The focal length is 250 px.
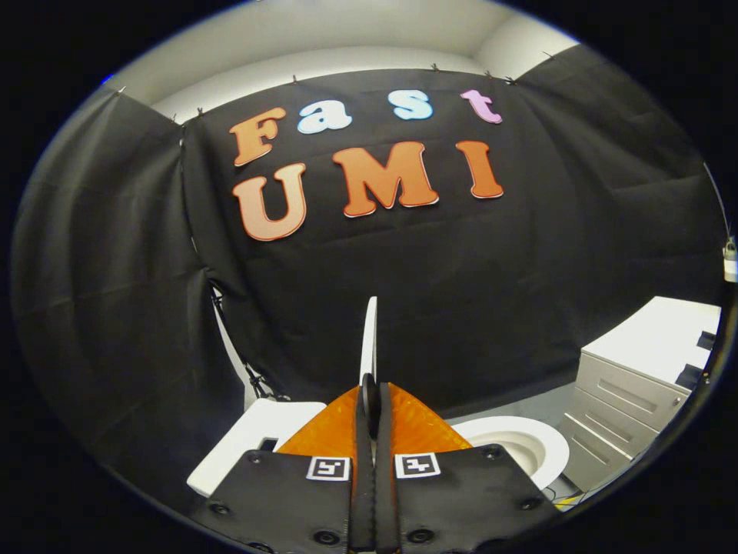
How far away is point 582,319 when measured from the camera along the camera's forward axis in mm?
1000

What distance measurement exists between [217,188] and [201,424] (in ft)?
4.149

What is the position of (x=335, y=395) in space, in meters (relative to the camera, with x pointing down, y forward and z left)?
(0.746, 1.235, 0.187)

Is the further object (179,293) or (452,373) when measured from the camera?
(452,373)

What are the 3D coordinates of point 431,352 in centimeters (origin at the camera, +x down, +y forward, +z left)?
(40.1, 109.4, -29.0)

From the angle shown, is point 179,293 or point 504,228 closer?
point 179,293

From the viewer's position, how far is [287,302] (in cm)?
113.4

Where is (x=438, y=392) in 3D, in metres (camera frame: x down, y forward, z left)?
(0.679, 1.133, -0.357)

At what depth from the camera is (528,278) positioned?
1.031 meters

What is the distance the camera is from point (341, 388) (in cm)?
121.0

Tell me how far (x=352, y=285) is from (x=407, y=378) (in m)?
0.589

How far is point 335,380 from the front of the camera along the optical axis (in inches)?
47.39

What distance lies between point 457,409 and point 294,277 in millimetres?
1162

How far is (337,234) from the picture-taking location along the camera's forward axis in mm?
1045

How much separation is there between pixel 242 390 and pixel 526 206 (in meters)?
1.822

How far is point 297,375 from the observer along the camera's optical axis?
1267 mm

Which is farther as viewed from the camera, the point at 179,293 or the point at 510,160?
the point at 510,160

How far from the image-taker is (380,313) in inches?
42.53

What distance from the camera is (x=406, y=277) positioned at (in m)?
1.053

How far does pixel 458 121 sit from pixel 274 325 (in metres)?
1.547

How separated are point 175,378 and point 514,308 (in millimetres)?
1510
